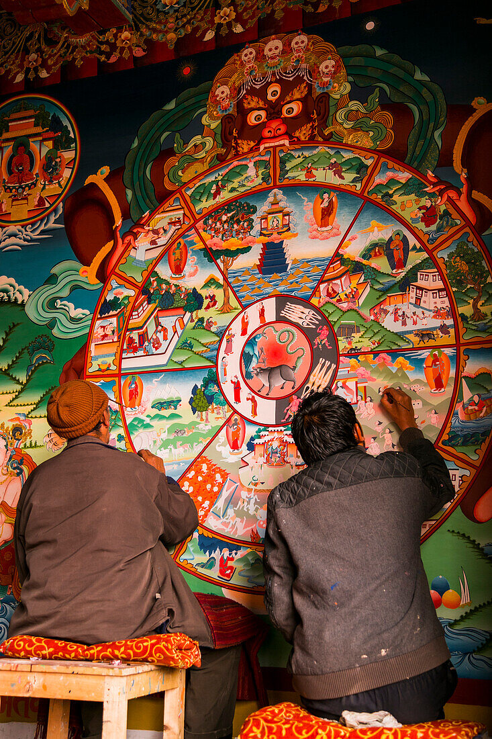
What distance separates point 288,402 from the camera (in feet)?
9.95

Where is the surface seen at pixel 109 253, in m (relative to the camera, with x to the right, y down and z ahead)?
(-0.73, -0.62, 3.55)

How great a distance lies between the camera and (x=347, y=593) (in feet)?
6.40

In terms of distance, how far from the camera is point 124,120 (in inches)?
144

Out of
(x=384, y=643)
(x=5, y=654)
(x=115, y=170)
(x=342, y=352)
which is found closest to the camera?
(x=384, y=643)

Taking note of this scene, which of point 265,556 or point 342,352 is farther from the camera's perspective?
point 342,352

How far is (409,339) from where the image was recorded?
9.33 feet

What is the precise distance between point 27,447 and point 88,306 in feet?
2.66

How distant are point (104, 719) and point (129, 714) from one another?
1.00 meters

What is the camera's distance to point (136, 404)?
3318 mm

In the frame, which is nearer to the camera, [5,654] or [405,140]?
[5,654]

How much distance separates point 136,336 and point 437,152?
5.44 ft

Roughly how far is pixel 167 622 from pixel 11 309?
6.75 ft

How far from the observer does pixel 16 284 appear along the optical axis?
374 centimetres

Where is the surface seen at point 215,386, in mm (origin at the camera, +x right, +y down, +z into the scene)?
(-144, 81, 3186)

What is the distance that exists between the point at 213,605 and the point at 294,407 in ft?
3.01

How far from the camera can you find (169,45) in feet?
11.9

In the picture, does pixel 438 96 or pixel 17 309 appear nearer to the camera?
pixel 438 96

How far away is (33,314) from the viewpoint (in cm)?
366

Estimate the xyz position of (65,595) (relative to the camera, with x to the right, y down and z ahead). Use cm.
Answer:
(-62, 78, 231)

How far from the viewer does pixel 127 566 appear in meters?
2.38

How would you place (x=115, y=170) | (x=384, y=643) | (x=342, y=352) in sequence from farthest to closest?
(x=115, y=170), (x=342, y=352), (x=384, y=643)

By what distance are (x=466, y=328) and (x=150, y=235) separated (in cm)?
166
